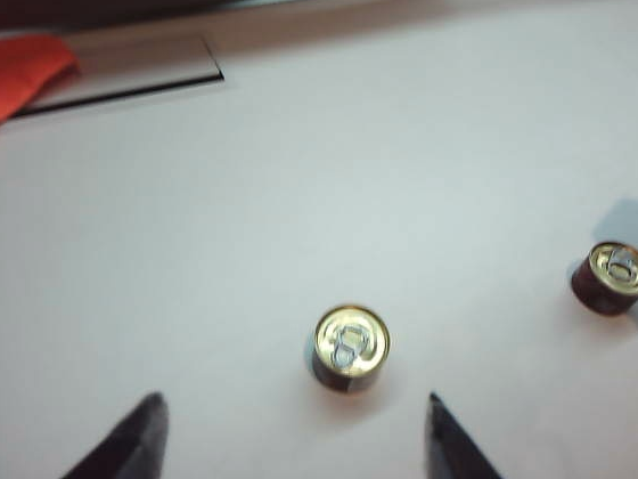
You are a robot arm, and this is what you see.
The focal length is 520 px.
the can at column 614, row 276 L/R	right
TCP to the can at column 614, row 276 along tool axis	0.281m
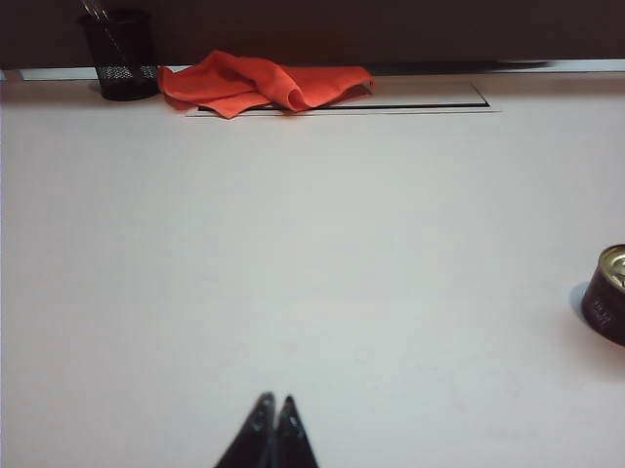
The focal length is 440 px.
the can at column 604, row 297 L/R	right
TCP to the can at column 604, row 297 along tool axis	0.145m
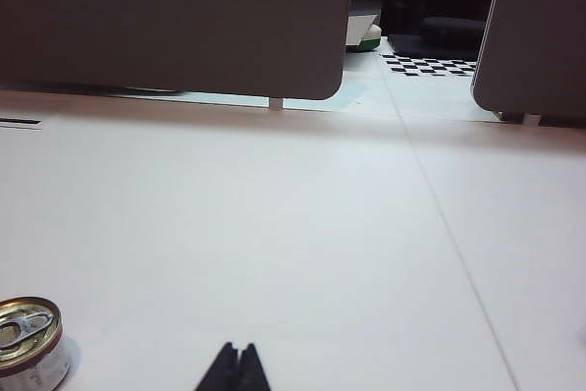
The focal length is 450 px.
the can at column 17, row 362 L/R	left
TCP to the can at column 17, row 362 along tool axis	0.088m
